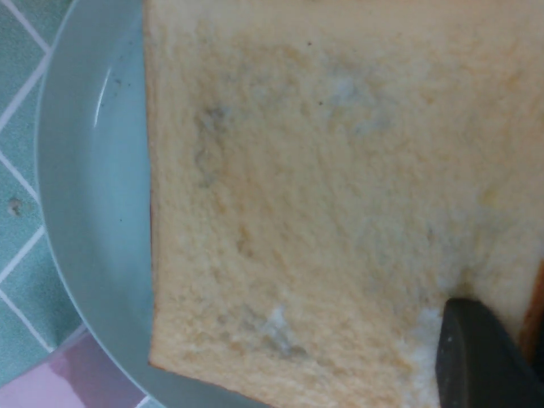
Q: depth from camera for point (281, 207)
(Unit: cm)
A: I'd say 12 cm.
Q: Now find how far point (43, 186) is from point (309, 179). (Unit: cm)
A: Around 12 cm.
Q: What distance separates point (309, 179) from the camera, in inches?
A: It's roughly 4 in from the lens.
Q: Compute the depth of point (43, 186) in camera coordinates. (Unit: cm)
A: It's 19 cm away.
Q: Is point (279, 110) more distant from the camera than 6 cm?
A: Yes.
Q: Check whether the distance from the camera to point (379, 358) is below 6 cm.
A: No.
